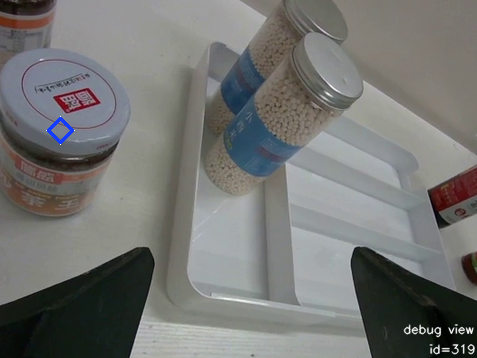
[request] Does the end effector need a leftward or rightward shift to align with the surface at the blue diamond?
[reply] Left
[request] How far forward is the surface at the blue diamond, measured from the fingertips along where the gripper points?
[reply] 6.1 centimeters
